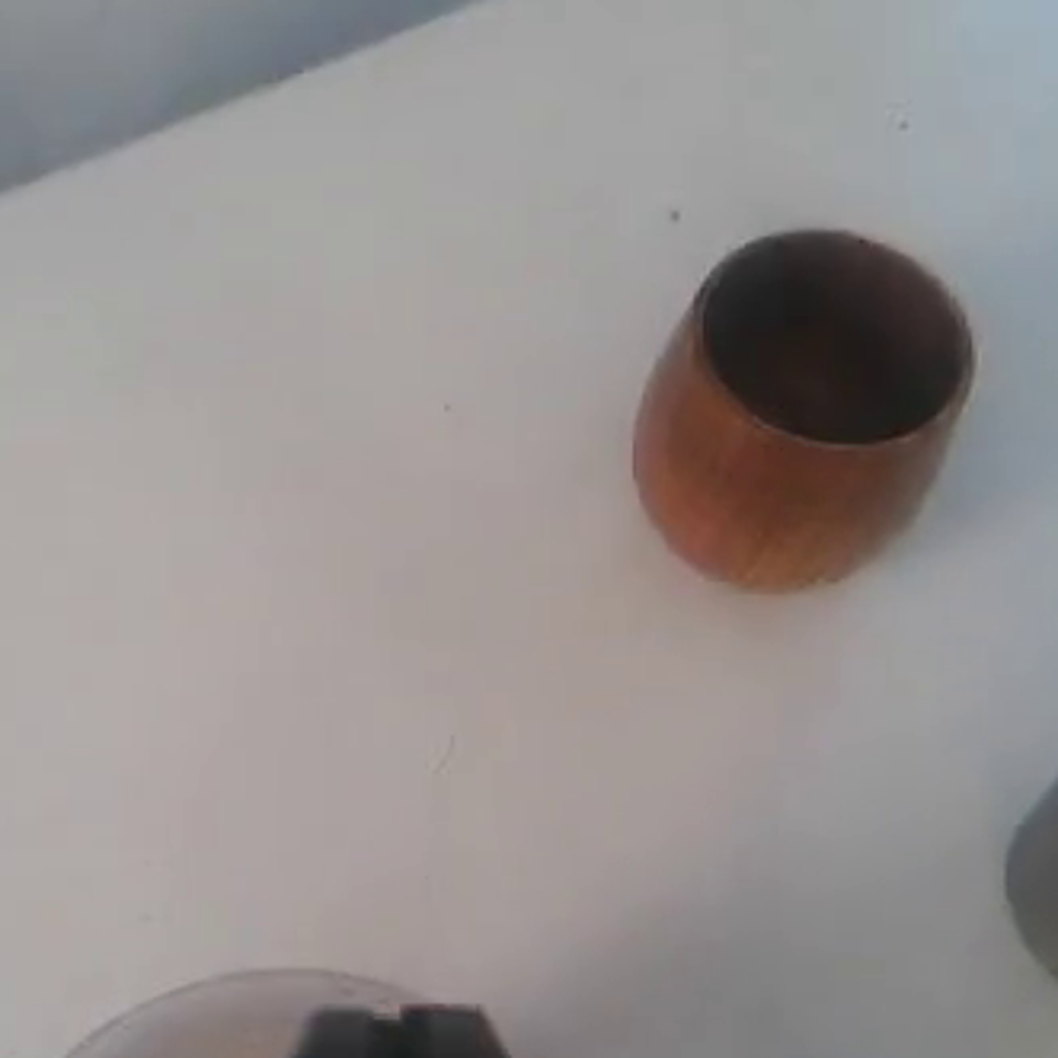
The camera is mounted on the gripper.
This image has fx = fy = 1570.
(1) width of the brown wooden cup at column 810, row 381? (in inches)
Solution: 2.8
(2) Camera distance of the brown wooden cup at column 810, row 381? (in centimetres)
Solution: 40.5
